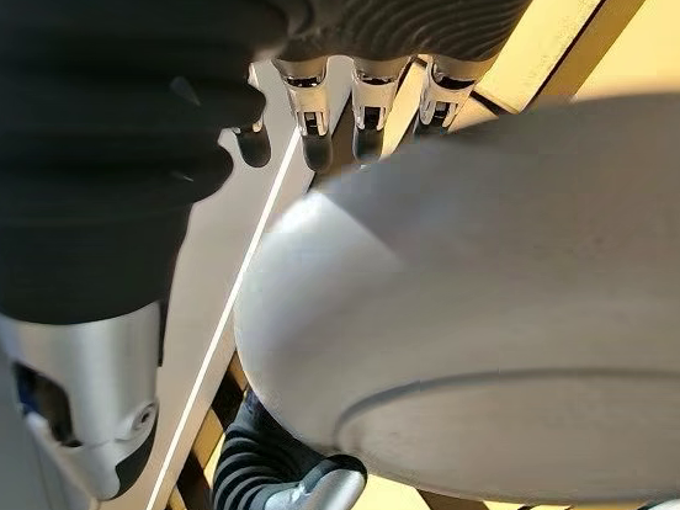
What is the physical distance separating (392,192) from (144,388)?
6.6cm

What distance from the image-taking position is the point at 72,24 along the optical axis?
0.136 ft

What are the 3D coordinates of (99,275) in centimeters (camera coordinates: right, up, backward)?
(-3.7, -0.3, -5.8)

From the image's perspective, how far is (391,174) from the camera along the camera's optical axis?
0.278 ft

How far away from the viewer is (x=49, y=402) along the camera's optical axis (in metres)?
0.068

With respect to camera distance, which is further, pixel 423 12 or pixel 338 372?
pixel 338 372

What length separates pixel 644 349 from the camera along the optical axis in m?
0.097

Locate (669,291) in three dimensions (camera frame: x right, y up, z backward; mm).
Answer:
(70, -8, -86)

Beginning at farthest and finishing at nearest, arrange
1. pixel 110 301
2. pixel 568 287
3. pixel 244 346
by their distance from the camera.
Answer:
pixel 244 346 > pixel 568 287 > pixel 110 301

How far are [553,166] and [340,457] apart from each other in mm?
123

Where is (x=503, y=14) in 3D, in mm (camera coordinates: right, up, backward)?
(33, 49, -84)

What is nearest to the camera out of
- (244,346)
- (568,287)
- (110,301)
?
(110,301)

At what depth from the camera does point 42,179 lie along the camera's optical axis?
0.159 ft

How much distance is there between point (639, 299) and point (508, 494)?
11.9 centimetres

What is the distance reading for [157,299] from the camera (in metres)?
0.070

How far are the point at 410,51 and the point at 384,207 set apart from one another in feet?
0.123

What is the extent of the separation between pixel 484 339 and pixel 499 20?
0.072m

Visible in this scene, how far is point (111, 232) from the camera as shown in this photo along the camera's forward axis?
0.055m

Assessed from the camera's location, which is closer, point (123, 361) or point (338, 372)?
point (123, 361)

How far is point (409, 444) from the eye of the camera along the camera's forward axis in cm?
14.0

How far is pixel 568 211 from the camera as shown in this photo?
3.13 inches

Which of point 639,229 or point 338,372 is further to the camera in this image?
point 338,372

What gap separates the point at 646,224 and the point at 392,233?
4.9cm
